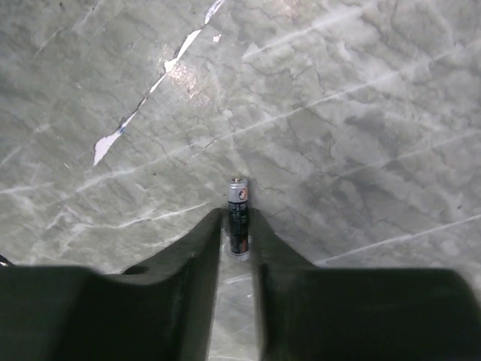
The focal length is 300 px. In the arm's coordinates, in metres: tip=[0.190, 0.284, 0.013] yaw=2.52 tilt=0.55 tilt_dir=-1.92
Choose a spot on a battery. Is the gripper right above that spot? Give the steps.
Battery: pixel (237, 198)
Where the gripper would land: (235, 215)
Error right in the picture ~ 0.002 m
Error up in the picture ~ 0.011 m
Picture right, in the arm's axes = (cos(yaw), sin(yaw)) = (cos(2.52), sin(2.52)) = (-0.813, 0.582)
Picture up, in the arm's axes = (-sin(yaw), cos(yaw)) = (-0.582, -0.813)
Move = error right * picture right + error up * picture up = 0.002 * (-0.813, 0.582) + 0.011 * (-0.582, -0.813) = (-0.008, -0.008) m
Goal = tip + move = (0.190, 0.284) + (-0.008, -0.008) = (0.182, 0.276) m
Length of the move = sqrt((-0.008)**2 + (-0.008)**2) = 0.011 m
Lined up (within 0.02 m)? 0.011 < 0.02, so yes
